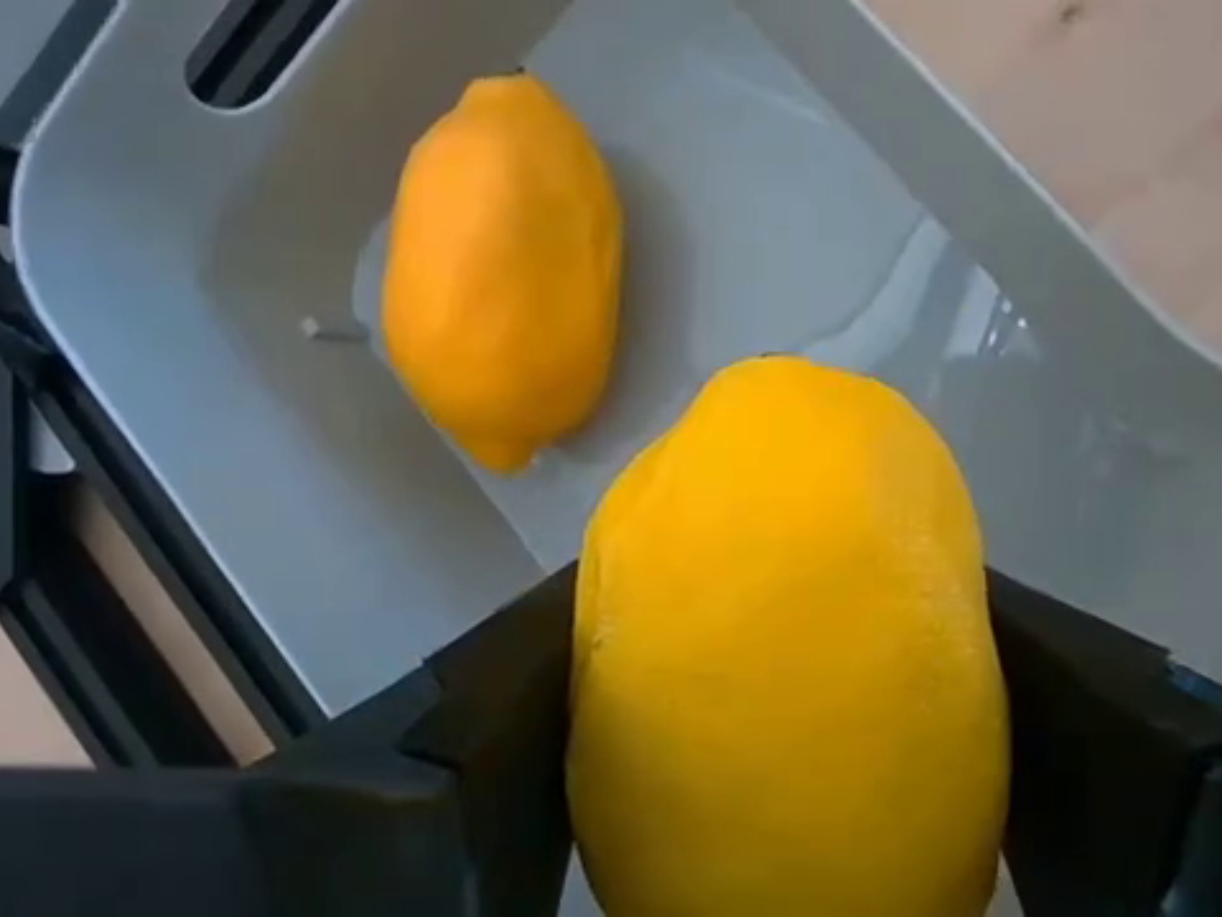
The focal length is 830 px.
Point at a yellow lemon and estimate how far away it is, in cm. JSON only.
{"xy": [793, 734], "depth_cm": 6.9}
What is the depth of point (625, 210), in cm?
19.5
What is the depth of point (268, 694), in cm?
21.5
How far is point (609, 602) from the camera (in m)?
0.08
